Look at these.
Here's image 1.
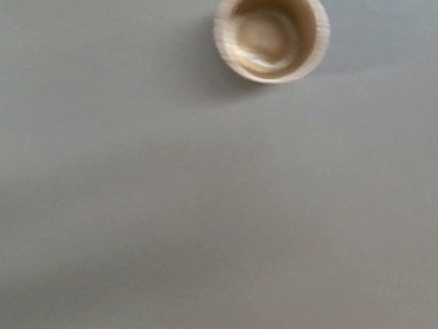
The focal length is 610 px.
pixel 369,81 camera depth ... 57.5 centimeters
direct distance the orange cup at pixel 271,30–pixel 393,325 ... 32.1 centimeters
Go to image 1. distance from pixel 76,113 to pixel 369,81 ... 27.9 centimeters
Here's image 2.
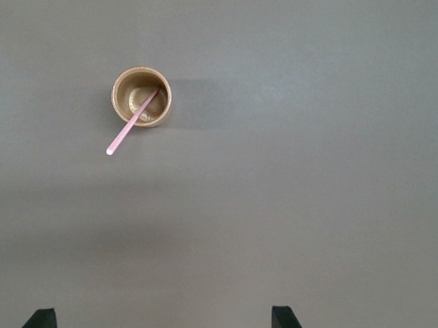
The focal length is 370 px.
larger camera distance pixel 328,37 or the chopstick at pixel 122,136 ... pixel 328,37
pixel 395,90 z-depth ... 63.5 centimeters
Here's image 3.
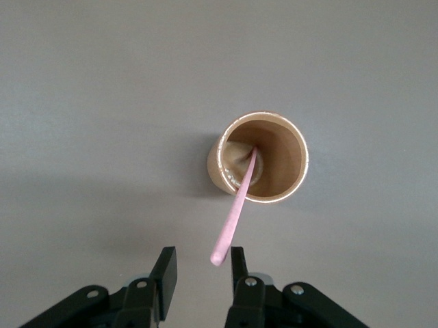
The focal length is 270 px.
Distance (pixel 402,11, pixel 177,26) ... 30.9 centimeters
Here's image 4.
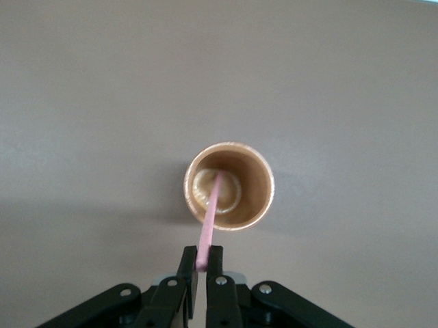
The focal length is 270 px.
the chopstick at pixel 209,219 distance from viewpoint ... 19.9 centimeters
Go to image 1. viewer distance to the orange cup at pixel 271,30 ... 56.0 centimeters
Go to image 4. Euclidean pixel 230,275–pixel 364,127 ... 33.2 centimeters
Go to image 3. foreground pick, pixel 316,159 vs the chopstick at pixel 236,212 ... the chopstick at pixel 236,212
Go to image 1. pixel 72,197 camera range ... 60.8 centimeters
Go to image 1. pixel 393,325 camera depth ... 61.8 centimeters
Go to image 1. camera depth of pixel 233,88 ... 58.2 centimeters
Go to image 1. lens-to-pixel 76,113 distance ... 59.3 centimeters
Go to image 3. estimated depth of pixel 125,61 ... 33.3 centimeters
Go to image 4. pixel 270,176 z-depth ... 23.8 centimeters
